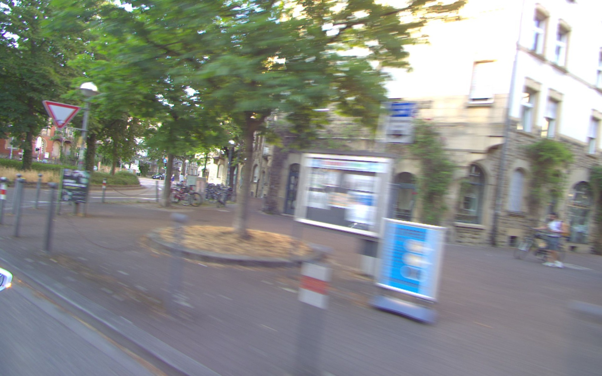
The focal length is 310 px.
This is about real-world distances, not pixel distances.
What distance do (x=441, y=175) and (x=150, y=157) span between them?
7401 cm

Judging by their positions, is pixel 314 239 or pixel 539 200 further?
pixel 539 200

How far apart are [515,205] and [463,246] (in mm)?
4588

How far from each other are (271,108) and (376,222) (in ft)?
6.76

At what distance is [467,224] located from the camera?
13118 millimetres

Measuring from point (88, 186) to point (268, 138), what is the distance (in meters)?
5.18

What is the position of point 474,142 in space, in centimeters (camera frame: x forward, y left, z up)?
(1200, -667, 201)

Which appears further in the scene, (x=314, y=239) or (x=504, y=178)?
(x=504, y=178)

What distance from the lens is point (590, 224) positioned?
707 inches

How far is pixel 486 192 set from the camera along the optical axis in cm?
1376

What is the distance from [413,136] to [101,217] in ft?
28.5

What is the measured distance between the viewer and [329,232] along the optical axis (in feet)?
15.4

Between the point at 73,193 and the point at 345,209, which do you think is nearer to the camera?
the point at 345,209

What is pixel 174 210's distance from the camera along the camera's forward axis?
1271 cm

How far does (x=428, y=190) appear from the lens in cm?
1260

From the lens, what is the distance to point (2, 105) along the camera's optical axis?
51.0 feet

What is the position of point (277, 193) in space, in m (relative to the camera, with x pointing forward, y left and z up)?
(16.55, 1.36, 0.15)

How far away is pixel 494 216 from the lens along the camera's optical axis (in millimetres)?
13894

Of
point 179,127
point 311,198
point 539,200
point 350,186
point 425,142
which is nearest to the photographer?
point 350,186

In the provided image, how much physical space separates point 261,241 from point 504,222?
12469 mm

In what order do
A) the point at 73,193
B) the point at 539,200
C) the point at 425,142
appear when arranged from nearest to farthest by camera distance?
the point at 73,193, the point at 425,142, the point at 539,200

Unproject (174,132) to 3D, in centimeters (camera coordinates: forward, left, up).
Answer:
(1110, 460, 221)

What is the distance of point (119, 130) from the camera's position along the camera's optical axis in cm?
2250
